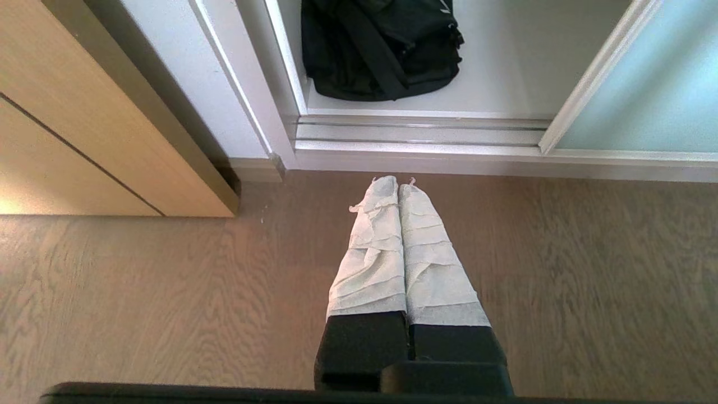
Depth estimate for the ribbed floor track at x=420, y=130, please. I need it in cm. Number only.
78.2
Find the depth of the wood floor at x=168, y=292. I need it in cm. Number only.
72.5
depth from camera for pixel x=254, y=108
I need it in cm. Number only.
62.9
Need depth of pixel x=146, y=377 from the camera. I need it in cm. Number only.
66.1
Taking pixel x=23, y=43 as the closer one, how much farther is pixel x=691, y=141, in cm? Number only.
34.0
